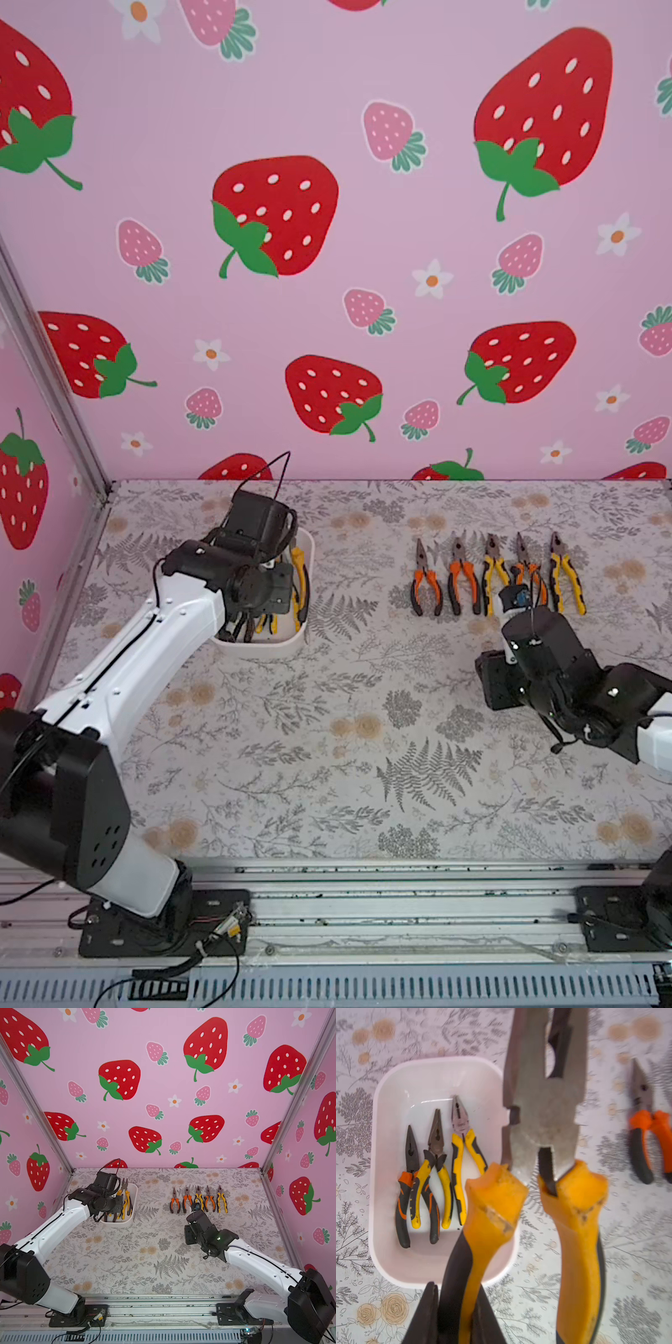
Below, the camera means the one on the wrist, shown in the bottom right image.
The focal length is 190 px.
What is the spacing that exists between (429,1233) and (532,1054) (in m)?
0.229

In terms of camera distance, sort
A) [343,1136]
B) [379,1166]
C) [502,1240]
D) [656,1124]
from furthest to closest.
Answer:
[656,1124] → [343,1136] → [379,1166] → [502,1240]

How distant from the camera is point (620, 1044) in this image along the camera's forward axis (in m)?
0.320

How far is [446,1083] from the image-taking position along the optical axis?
0.792 feet

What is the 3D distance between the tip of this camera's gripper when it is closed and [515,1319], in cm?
19.0

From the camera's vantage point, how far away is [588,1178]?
0.247ft

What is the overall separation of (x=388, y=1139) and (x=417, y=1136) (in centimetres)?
4.4

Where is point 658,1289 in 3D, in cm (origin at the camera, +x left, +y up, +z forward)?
(-17.9, -12.8, 27.1)

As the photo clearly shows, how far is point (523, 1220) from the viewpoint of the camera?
0.259 metres

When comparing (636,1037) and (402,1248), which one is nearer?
(402,1248)

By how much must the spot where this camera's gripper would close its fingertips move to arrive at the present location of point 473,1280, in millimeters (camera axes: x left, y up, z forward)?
(-11, 19, -28)

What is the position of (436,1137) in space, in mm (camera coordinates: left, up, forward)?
(95, 50, 250)

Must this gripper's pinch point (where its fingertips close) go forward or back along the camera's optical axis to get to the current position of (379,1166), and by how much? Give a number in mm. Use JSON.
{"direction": "forward", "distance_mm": 100}

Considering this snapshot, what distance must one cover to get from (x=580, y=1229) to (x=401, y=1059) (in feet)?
1.084

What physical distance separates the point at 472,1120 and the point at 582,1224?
227 millimetres

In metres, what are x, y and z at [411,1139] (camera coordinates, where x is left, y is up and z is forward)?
(0.129, 0.048, 0.242)

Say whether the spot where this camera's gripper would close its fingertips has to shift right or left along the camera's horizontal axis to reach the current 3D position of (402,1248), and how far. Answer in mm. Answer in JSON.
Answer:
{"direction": "left", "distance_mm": 106}

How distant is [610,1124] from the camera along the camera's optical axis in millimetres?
296

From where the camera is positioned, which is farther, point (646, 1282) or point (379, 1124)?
point (646, 1282)

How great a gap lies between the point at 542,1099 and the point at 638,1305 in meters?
0.297

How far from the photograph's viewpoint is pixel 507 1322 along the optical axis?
0.779 feet

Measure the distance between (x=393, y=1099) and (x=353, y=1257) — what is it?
0.686 feet

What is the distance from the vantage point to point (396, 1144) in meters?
0.235

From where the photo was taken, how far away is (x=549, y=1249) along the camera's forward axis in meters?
0.258

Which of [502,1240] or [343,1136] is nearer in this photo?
[502,1240]

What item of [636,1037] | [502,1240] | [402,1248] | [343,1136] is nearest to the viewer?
[502,1240]

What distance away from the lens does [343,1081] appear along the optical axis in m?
0.251
